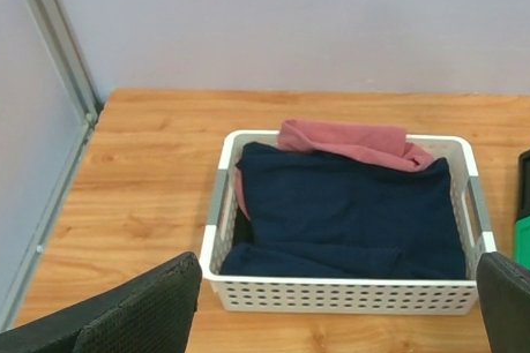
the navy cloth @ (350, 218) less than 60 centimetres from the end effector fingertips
Yep.
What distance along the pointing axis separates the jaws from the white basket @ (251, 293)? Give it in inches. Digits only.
6.4
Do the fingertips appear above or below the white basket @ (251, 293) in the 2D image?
Above.
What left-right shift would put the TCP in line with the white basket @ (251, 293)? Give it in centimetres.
9.2 to the left
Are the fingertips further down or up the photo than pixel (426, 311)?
Up.
